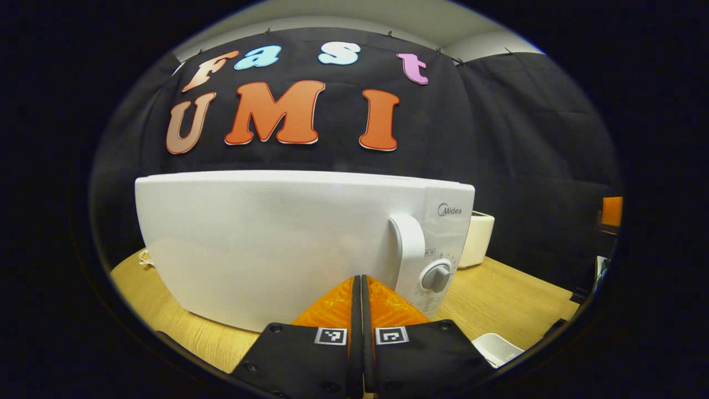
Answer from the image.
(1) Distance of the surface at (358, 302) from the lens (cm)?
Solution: 10.8 cm.
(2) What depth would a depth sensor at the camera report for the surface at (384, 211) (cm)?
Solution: 14.9 cm.
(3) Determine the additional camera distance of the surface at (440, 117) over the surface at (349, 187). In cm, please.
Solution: 53.7 cm.
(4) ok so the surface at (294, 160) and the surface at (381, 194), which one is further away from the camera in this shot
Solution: The surface at (294, 160).
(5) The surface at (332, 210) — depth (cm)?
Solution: 14.2 cm.
